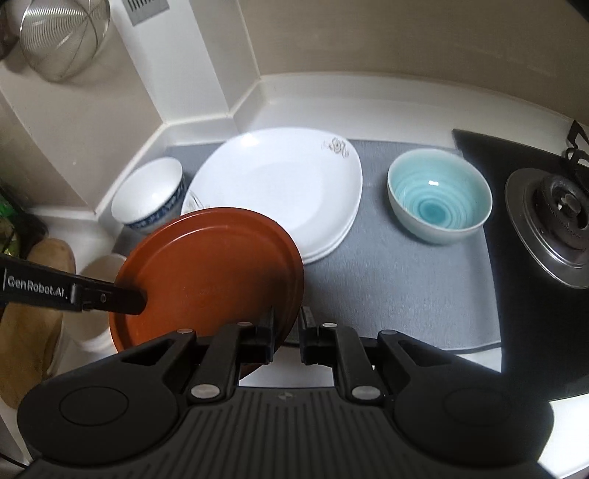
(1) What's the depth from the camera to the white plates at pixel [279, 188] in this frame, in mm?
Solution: 352
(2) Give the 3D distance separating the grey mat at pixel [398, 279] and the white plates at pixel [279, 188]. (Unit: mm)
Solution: 185
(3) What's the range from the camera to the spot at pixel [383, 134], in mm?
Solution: 395
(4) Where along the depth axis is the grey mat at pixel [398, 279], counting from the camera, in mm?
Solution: 264
